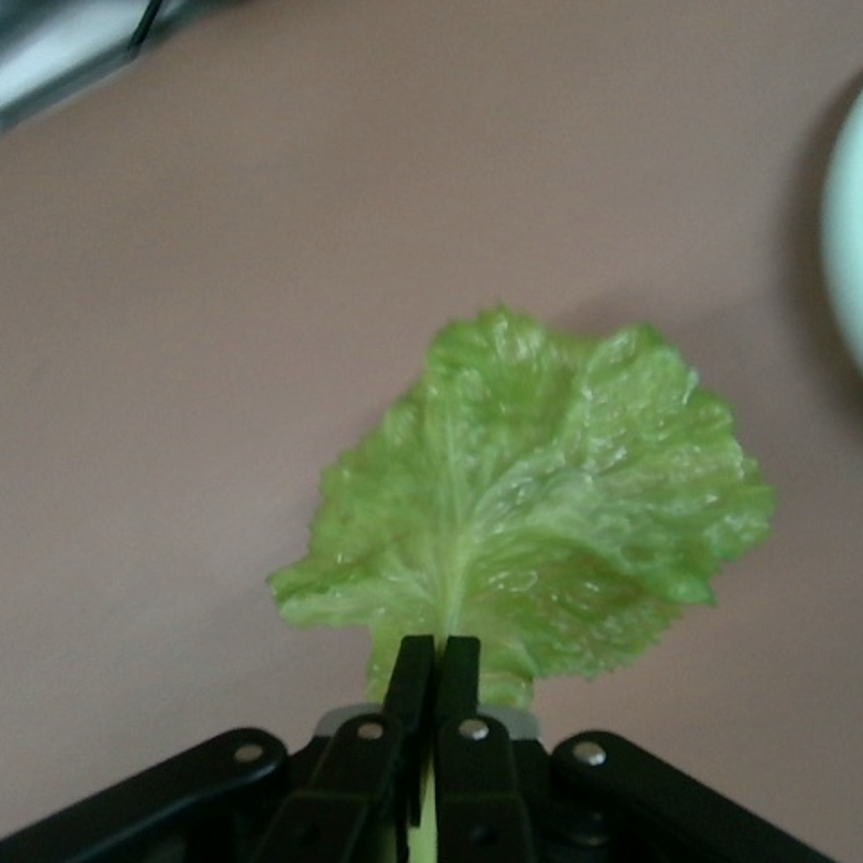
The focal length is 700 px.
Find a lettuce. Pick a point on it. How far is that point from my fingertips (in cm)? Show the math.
Where the fingertips would meet: pixel (438, 702), depth ≈ 16.4 cm
Lettuce: pixel (531, 509), depth ≈ 17.8 cm
Forward = object depth − fingertip depth = 17.8 − 16.4 = 1.4 cm
Right of the fingertips ≈ 2.3 cm
Down from the fingertips ≈ -4.4 cm
Straight-line distance = √(forward² + right² + down²) = √(1.4² + 2.3² + (-4.4)²) = 5.2 cm
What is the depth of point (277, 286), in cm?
30.0
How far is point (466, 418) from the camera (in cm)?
18.5
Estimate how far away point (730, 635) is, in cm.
28.9
